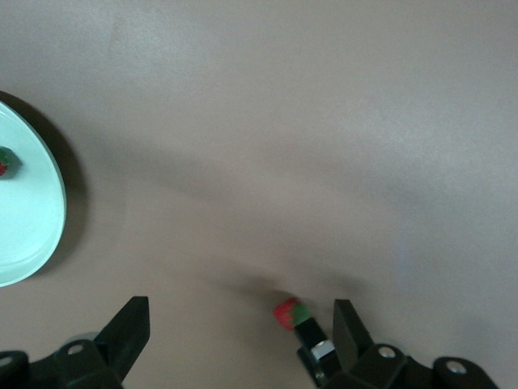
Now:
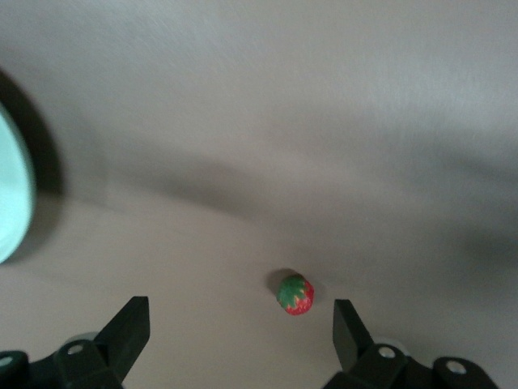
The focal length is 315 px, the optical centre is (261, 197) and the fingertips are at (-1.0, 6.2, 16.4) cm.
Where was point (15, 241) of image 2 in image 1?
[54, 244]
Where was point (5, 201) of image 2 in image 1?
[39, 210]
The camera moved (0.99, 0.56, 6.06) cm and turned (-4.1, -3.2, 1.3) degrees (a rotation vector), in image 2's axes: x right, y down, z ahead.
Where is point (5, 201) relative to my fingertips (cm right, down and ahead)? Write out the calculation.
In image 1: (39, 210)
Lens distortion: small
With the camera's turn undone = (39, 210) rotated by (4.1, 3.2, -1.3) degrees = (65, 192)
Parallax in x = 65 - 5 = 60 px
Pixels from centre = 65 - 261 = -196 px
Depth = (focal length · move right - pixels from centre · move ahead) / parallax = (315 · 0.99 - (-196) · 6.06) / 60 = (311.85 - (-1187.76)) / 60 = 1499.61 / 60 = 25.0 cm
Right of the camera ≈ -20.6 cm
Down from the camera ≈ 0.3 cm
Offset = (right, down, depth) - fingertips = (-20.6, 0.3, 25.0) - (-1.0, 6.2, 16.4) = (-19.6, -5.9, 8.6) cm
Would closing now pinch that exact spot? no
